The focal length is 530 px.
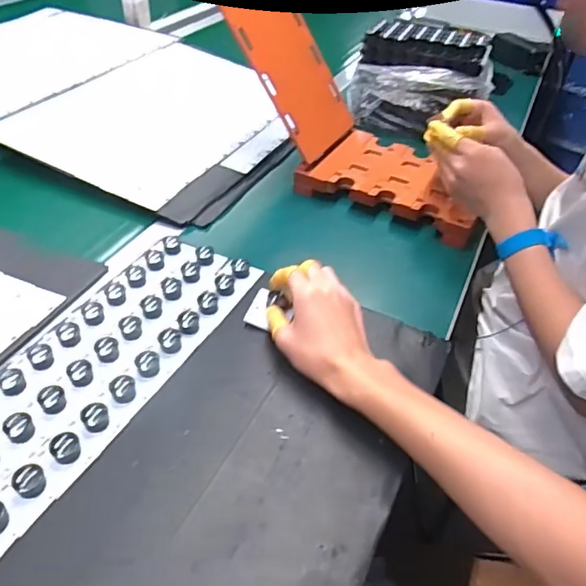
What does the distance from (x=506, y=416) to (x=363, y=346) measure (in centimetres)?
30.6

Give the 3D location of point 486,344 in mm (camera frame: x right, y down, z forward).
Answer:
(256, 67, 703)

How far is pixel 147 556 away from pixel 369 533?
0.163 m

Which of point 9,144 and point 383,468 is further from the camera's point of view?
point 9,144

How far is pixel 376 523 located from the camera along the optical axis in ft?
1.339

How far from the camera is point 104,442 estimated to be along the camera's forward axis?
442mm

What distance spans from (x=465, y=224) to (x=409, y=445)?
0.344 meters

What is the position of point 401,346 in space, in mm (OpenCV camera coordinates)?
(111, 54, 544)

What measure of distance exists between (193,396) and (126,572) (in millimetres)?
153

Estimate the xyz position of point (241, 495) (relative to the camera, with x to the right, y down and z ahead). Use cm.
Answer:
(-3.9, 15.2, 40.1)

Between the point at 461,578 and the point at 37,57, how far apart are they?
1.167 meters

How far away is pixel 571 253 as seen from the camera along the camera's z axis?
0.597 meters

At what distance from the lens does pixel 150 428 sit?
45.7 centimetres

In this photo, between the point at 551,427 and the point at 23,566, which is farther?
the point at 551,427

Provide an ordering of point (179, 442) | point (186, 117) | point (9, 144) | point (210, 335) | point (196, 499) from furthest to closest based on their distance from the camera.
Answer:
point (186, 117), point (9, 144), point (210, 335), point (179, 442), point (196, 499)

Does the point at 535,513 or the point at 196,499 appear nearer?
the point at 535,513

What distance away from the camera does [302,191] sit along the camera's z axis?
0.738m

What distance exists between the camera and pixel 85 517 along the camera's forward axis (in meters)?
0.397

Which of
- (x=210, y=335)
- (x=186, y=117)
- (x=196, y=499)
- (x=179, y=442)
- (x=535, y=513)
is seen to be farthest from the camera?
(x=186, y=117)

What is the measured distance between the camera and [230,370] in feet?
1.648

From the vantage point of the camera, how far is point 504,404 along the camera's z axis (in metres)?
0.678

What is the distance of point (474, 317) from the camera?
2.416 ft
